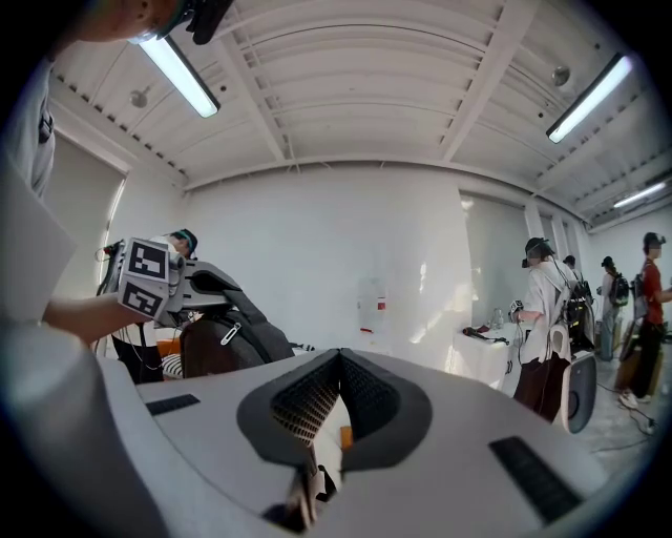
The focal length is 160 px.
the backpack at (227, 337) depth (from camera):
19.4 centimetres
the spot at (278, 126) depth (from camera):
128.2 centimetres
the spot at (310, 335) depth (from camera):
146.1 centimetres
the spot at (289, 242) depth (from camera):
161.5 centimetres
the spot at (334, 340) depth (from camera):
143.4 centimetres
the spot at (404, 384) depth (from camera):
6.3 centimetres
